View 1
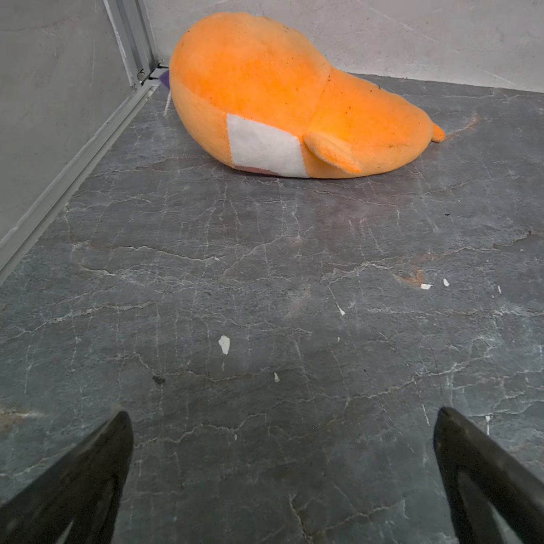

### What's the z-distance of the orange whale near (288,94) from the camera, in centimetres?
19.3 centimetres

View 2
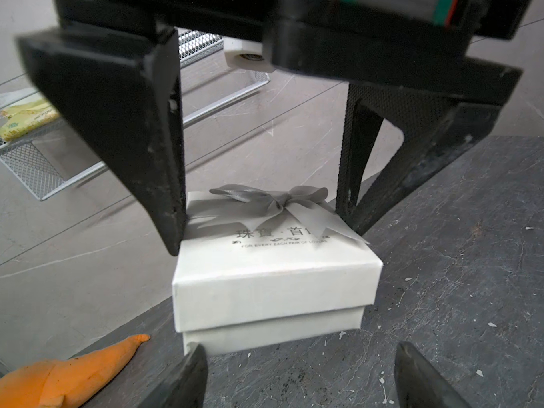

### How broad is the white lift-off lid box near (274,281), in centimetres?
7.4 centimetres

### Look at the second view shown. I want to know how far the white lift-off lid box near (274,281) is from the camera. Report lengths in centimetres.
9.2 centimetres

